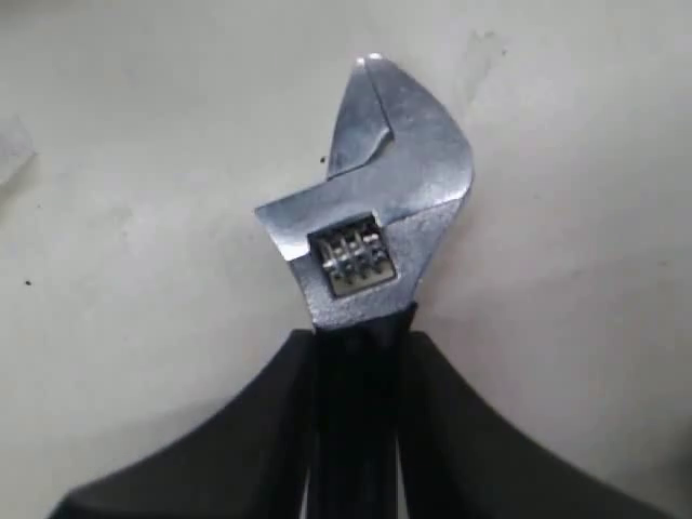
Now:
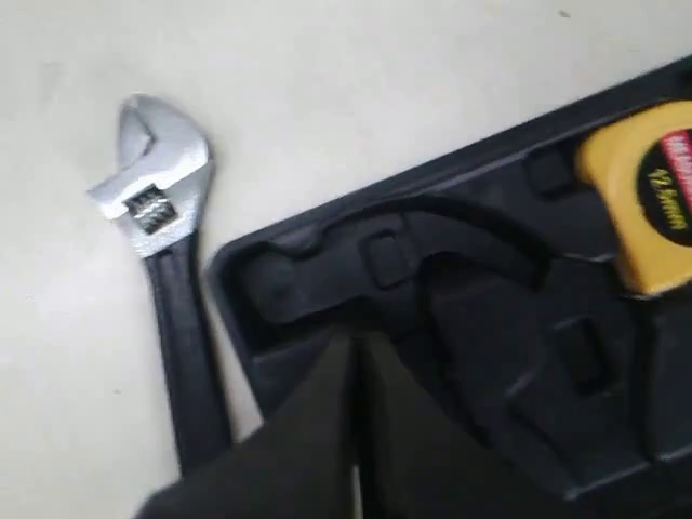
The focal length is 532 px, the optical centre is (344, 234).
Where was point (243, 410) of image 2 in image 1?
out of view
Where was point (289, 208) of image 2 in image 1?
out of view
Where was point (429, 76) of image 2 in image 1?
out of view
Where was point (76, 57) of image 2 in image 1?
[531, 32]
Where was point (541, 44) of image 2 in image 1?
out of view
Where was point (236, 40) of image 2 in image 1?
out of view
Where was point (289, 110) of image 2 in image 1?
out of view
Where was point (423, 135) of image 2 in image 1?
out of view
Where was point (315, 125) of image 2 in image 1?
out of view
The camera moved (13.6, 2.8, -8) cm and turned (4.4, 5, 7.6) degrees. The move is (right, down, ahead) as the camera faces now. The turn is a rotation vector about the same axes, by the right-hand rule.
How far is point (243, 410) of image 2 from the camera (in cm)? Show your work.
Match in image 1: out of view, so can't triangulate
Depth by eye: about 21.5 cm
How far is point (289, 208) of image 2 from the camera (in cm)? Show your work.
Match in image 1: out of view, so can't triangulate
Depth by eye: about 21.9 cm
